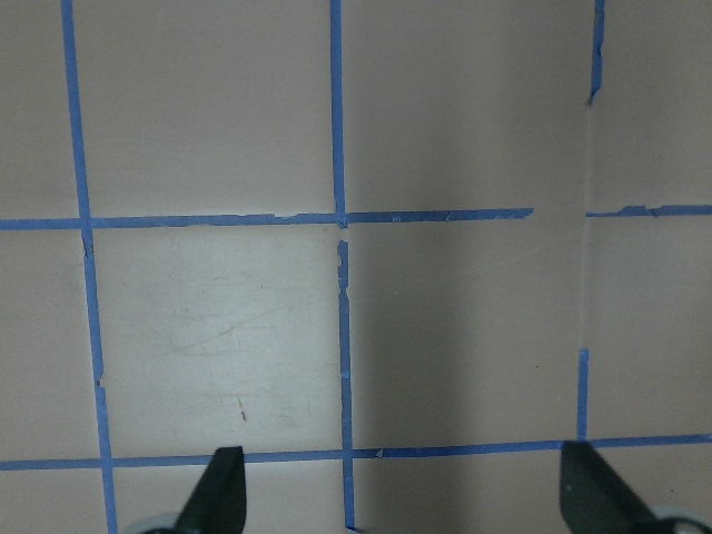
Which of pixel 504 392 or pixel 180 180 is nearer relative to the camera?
pixel 180 180

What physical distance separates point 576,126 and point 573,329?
7.80 inches

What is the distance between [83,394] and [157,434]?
8.2cm

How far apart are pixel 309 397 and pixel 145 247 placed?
0.216 m

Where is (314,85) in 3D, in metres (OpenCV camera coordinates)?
(-0.047, -0.165, 0.474)

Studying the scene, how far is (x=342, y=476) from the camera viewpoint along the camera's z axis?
21.08 inches

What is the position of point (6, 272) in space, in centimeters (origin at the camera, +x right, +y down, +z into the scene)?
(-34.1, 0.5, 49.1)

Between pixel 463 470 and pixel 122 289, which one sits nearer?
pixel 122 289

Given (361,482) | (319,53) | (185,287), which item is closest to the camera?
(319,53)

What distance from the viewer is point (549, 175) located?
0.495m

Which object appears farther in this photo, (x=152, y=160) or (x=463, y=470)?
(x=463, y=470)

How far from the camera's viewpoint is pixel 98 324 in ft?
1.649

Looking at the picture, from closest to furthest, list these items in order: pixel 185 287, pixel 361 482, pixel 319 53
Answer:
pixel 319 53
pixel 185 287
pixel 361 482

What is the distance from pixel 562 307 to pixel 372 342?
0.629 feet

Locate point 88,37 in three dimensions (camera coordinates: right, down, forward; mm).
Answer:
(-246, -203, 460)

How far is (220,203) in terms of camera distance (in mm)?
489

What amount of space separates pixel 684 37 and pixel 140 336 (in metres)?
0.586

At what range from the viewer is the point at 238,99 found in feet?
1.555

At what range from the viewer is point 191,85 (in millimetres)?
470

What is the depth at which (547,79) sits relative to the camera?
48.1 centimetres

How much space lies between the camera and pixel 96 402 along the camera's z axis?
514 millimetres

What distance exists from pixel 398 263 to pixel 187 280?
20.4 cm

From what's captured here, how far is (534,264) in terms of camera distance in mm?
509
